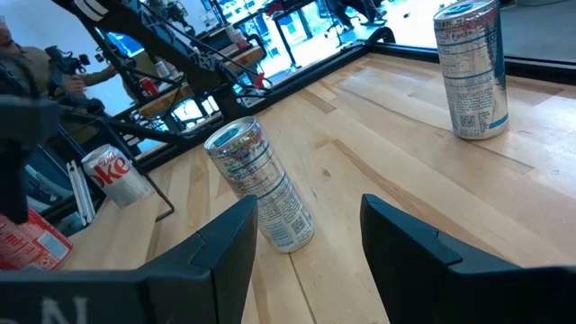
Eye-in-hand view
To point right at the red can at pixel (34,246), I need to shift 329 millimeters to the left and 171 millimeters down.
The axial distance from the jaws to the red can at pixel (34,246) is 206 millimeters.
